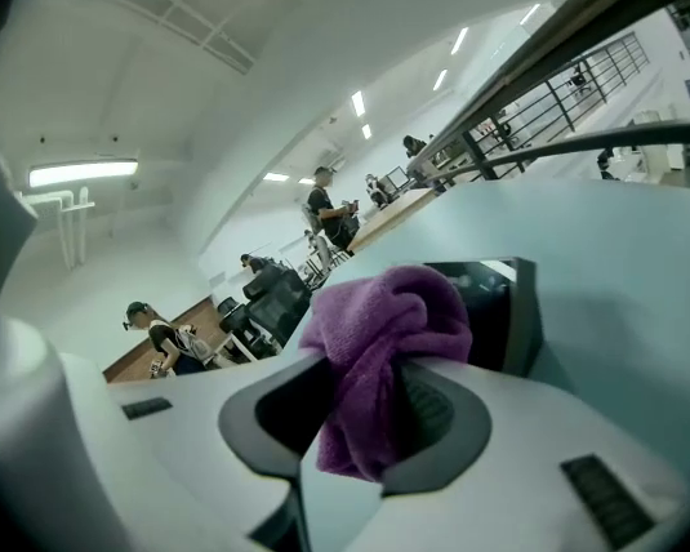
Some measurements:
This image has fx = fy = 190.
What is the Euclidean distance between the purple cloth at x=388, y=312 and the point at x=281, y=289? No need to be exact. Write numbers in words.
One hundred fifty-six centimetres.
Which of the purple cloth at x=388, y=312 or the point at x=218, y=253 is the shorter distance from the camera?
The purple cloth at x=388, y=312.
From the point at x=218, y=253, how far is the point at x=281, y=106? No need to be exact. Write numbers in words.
Three hundred twelve centimetres.
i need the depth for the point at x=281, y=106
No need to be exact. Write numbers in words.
One hundred eighty-five centimetres.
